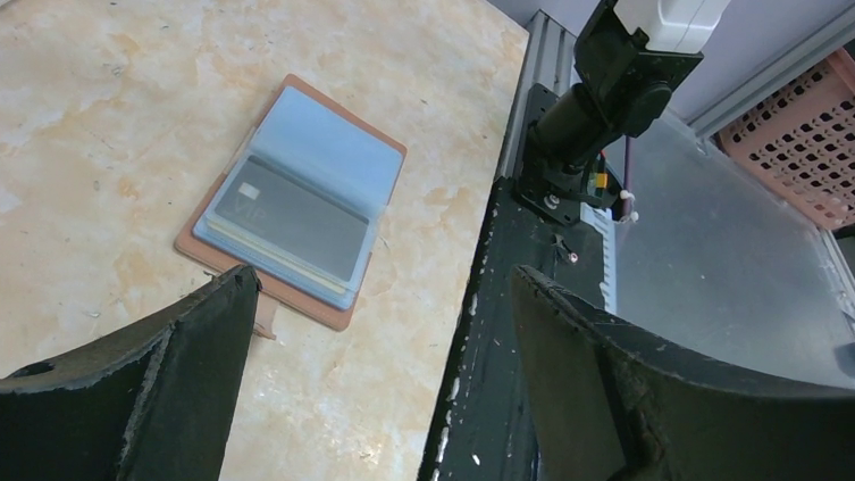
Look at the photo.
### Gripper needs to go left or right to reach the dark grey credit card? Return JSON.
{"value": "left"}

### What is the depth value of the dark grey credit card (inches)? Return JSON.
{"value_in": 11.3}

